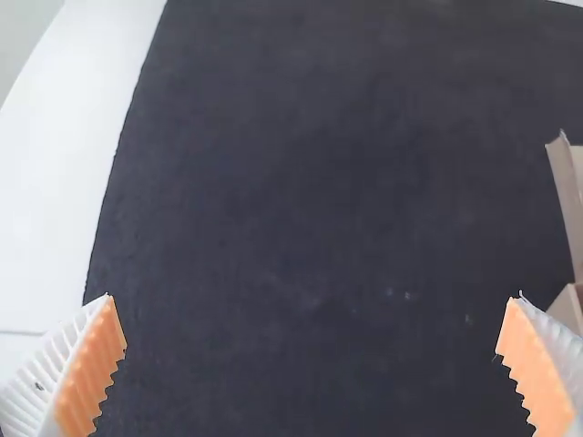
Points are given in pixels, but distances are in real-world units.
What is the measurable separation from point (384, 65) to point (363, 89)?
0.218 feet

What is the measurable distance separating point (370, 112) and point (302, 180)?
0.135 metres

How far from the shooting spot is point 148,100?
609 mm

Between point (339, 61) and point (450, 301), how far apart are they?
14.64 inches

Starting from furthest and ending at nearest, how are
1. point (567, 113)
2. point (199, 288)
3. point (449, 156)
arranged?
point (567, 113) > point (449, 156) > point (199, 288)

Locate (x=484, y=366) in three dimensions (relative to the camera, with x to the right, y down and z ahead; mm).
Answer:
(147, 120, 398)

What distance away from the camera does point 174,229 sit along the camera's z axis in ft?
1.590

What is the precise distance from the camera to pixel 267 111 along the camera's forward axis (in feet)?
1.927

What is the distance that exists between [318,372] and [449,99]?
0.386 metres

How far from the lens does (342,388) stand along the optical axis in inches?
15.38

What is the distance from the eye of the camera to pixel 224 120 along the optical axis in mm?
578

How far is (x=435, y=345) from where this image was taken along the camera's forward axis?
0.411m

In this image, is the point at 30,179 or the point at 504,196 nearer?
the point at 504,196

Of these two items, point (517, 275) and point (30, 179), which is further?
point (30, 179)

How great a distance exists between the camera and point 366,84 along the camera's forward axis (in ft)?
2.025

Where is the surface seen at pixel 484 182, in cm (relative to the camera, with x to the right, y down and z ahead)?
(18.5, -4.9, 51.9)

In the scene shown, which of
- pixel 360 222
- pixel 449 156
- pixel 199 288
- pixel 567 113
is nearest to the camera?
pixel 199 288

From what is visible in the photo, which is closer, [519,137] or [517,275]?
[517,275]

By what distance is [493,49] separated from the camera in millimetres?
681

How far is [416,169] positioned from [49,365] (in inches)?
18.71

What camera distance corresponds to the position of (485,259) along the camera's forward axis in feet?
1.516

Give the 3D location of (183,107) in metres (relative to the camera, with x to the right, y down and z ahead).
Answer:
(-0.163, -0.150, 0.596)

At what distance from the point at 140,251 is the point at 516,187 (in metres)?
0.403
